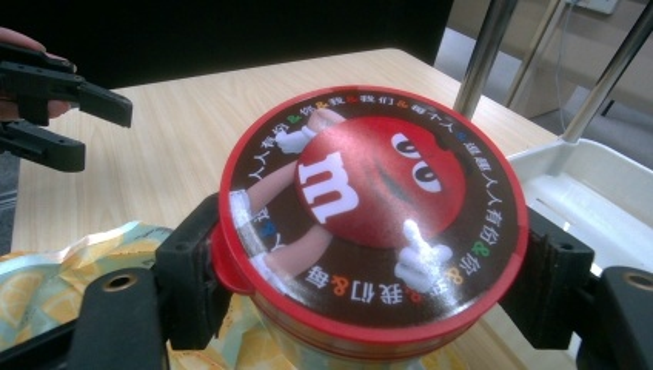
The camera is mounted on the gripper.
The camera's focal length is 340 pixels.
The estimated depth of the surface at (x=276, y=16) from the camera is 0.811 meters.
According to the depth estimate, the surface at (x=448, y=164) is 0.077 meters from the camera.
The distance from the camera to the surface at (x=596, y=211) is 0.290 meters.
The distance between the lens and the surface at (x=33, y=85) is 0.248 meters.
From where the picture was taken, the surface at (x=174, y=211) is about 0.299 meters away.
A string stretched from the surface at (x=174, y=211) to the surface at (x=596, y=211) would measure 0.372 meters.
